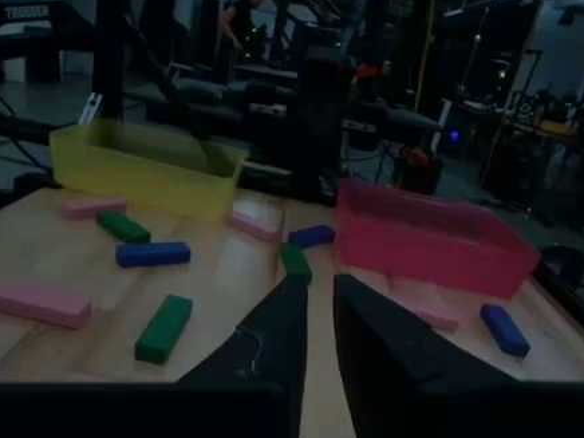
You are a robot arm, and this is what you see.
In the camera image, the green block at (x=158, y=338) is present on which side of the pink block at (x=54, y=307): right or left?
Options: left | right
right
If the blue block at (x=506, y=334) rolls and bumps the pink block at (x=54, y=307), does the pink block at (x=54, y=307) get pushed right or left as the camera sees it?
Options: right | left
left
Which side of the blue block at (x=506, y=334) would you tap to send it away from the middle of the picture, right or left?
Options: right | left
left
